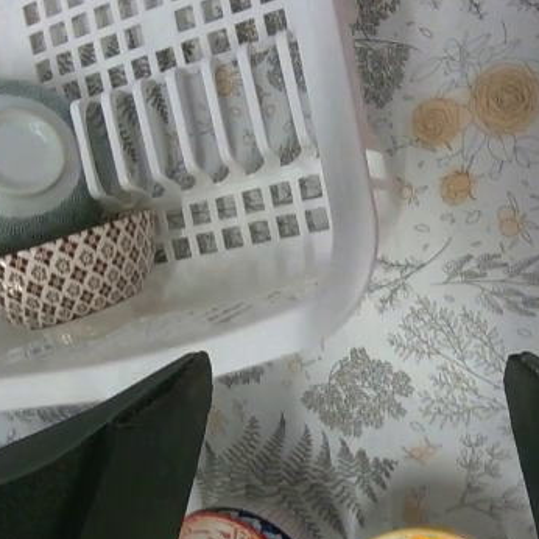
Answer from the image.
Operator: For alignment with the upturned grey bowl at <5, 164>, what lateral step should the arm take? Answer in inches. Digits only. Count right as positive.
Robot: -7.9
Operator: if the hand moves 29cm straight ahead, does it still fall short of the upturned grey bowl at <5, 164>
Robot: nope
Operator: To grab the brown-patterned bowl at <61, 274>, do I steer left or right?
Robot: left
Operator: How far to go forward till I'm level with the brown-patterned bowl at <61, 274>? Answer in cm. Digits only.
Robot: 12.8
